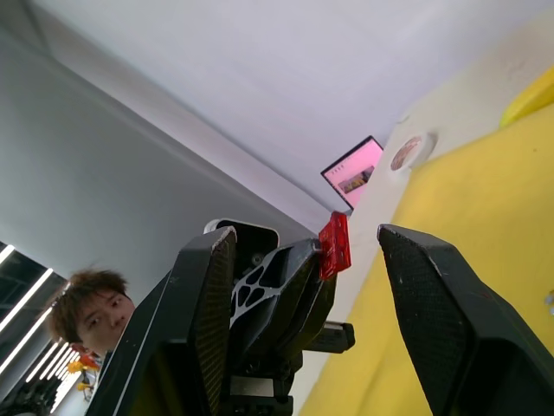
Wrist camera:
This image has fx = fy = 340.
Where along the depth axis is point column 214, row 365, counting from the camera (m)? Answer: Maybe 0.072 m.
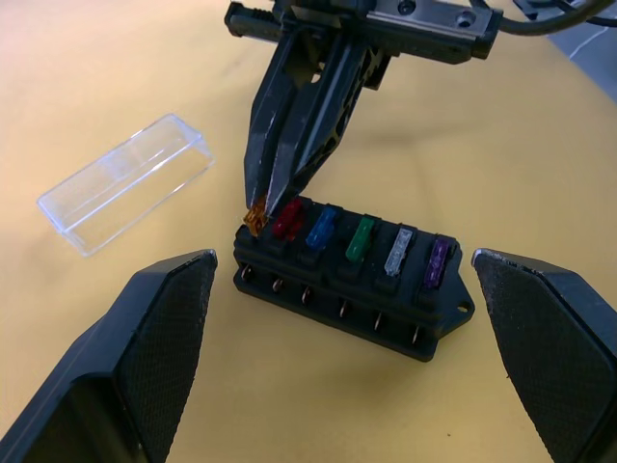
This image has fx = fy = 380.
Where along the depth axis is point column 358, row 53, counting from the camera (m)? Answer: Maybe 0.145 m.
